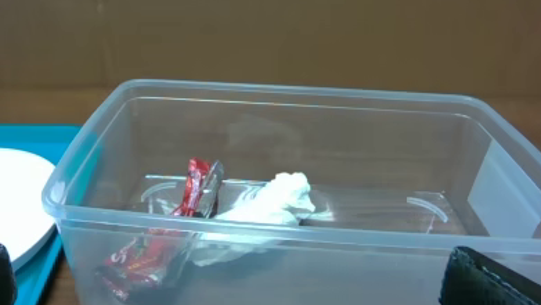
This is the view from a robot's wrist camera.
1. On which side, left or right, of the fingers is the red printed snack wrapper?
Left.
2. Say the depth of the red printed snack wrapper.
0.271 metres.
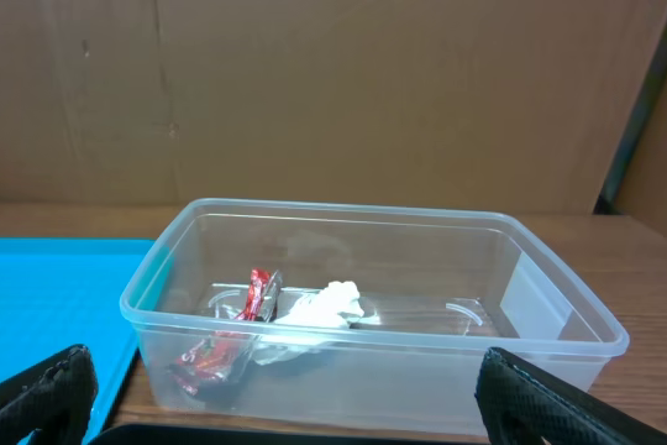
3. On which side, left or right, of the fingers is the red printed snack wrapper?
Left.
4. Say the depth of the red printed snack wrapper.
0.271 metres.
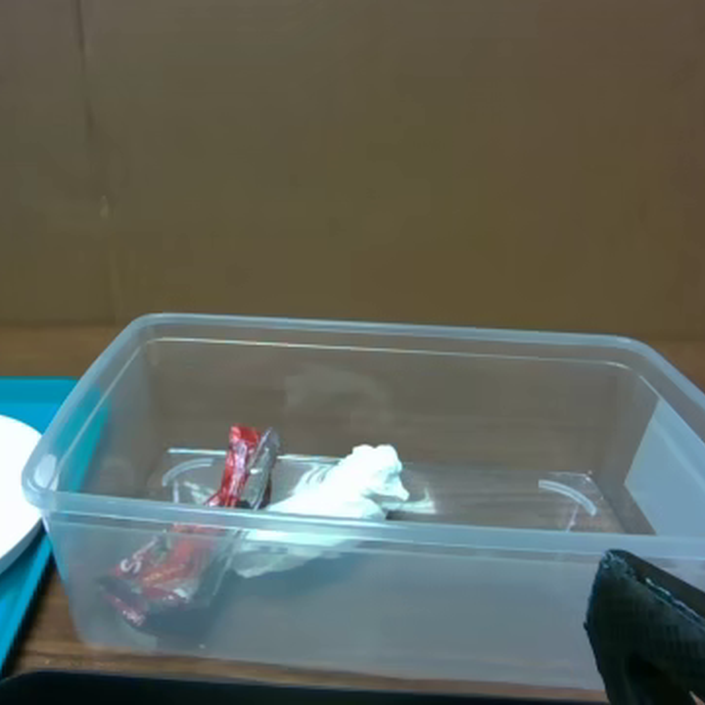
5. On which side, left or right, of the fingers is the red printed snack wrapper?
Left.
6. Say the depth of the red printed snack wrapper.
0.271 metres.
